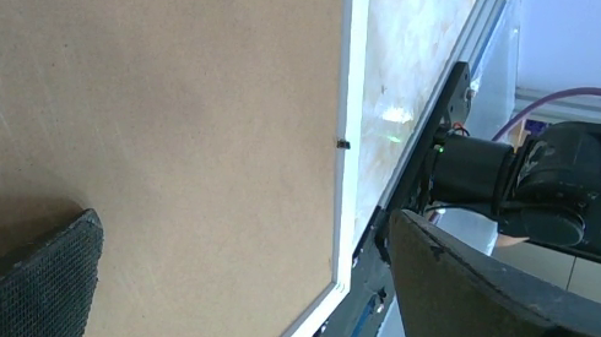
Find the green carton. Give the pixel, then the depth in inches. No green carton in view
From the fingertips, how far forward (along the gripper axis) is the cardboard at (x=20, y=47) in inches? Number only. 0.6
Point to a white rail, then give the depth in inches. (x=350, y=47), 9.7 inches
